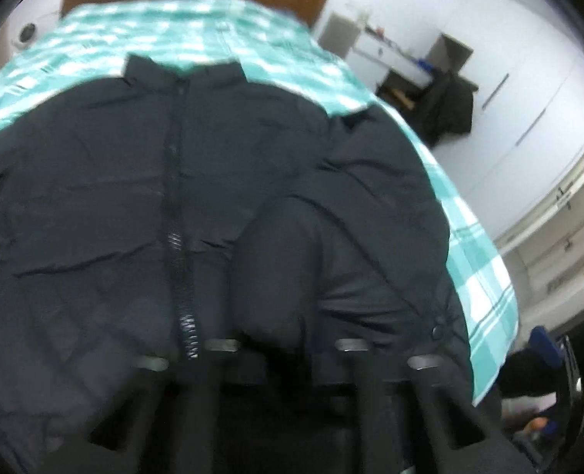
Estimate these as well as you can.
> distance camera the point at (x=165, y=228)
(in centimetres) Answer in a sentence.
The depth of the point at (x=165, y=228) is 14.9 cm.
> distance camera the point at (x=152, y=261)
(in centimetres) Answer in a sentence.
The depth of the point at (x=152, y=261) is 13.2 cm.
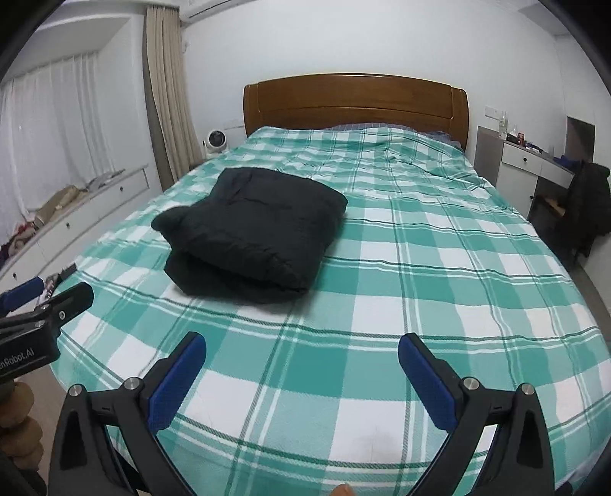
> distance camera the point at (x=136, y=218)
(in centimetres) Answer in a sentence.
The depth of the point at (x=136, y=218) is 71.7 cm.
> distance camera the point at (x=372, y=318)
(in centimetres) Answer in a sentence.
The depth of the point at (x=372, y=318) is 33.9 cm.
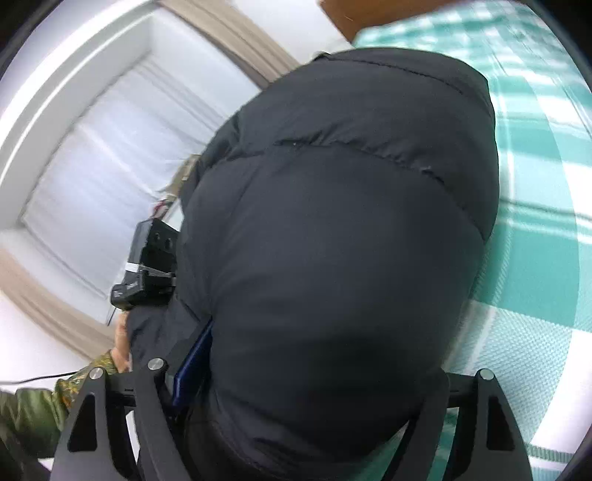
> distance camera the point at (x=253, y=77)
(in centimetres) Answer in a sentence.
The depth of the point at (x=253, y=77) is 152.6 cm.
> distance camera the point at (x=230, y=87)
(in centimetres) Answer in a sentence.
The depth of the point at (x=230, y=87) is 158.7 cm.
